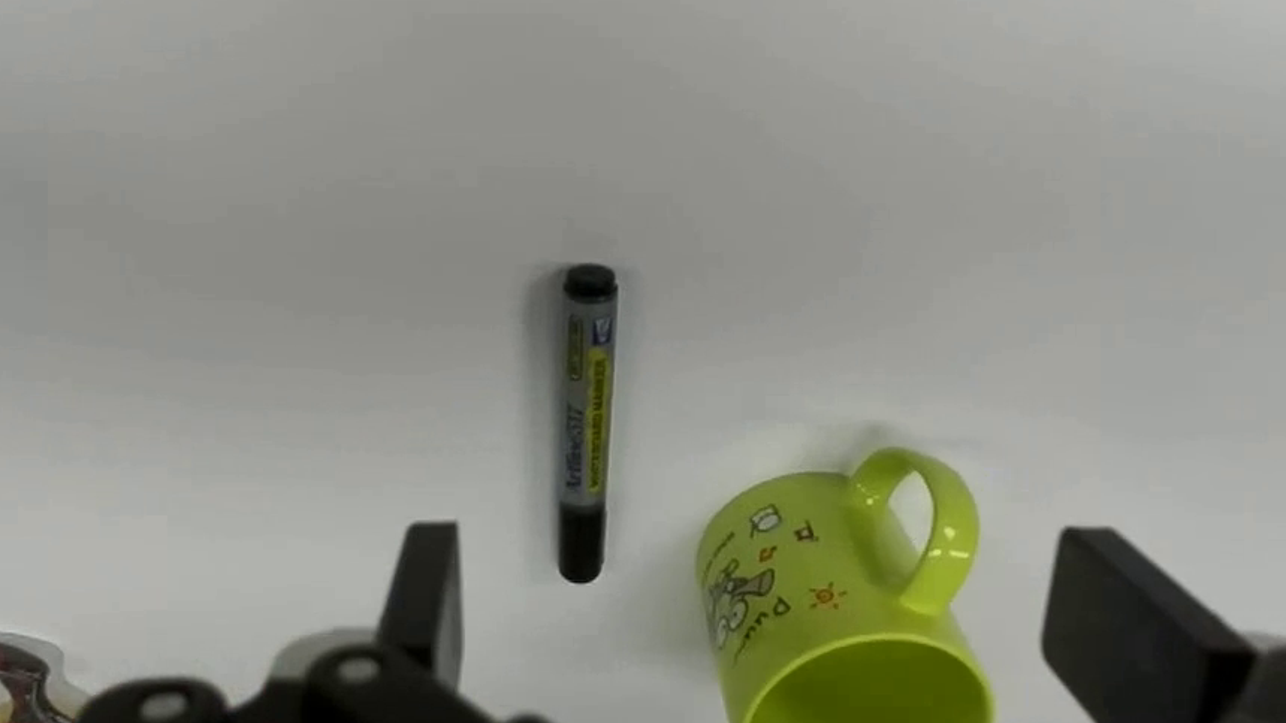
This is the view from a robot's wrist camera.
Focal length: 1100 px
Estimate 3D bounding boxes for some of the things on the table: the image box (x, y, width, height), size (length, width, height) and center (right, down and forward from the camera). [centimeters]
1. black marker pen: [559, 264, 59, 319]; [12.5, 1.7, 1.8]; [-2.1, 2.5, 39.7] cm

